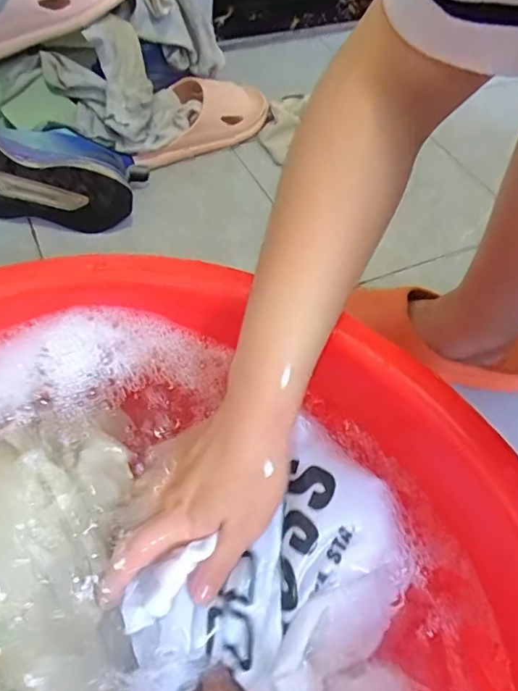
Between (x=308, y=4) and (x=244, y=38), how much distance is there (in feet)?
0.62

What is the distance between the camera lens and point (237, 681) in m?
0.30

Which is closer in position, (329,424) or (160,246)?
(329,424)

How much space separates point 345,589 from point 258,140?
61.4cm

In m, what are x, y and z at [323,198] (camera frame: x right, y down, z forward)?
(0.035, -0.082, 0.282)

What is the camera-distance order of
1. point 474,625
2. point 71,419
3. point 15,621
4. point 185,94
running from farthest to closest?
point 185,94
point 71,419
point 474,625
point 15,621

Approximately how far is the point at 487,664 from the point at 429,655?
0.03m

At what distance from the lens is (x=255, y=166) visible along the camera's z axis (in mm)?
736

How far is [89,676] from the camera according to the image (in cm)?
26.6

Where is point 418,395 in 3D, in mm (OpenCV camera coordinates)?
(97, 30, 317)

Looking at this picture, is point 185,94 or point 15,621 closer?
point 15,621

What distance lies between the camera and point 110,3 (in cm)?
62.4

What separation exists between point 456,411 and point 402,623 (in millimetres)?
125

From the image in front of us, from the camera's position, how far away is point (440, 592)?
0.979ft

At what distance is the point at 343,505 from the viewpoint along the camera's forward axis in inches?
12.37

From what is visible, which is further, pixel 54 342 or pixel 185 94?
pixel 185 94

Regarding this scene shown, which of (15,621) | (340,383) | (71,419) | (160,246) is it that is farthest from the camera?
(160,246)

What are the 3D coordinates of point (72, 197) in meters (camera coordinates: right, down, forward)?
(-0.218, -0.173, 0.568)

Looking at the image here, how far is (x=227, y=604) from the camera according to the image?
0.30 metres

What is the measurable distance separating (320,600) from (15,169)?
1.771 ft

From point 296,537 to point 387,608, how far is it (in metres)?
0.06

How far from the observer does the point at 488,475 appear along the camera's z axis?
0.29m

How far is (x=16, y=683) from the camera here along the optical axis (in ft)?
0.81
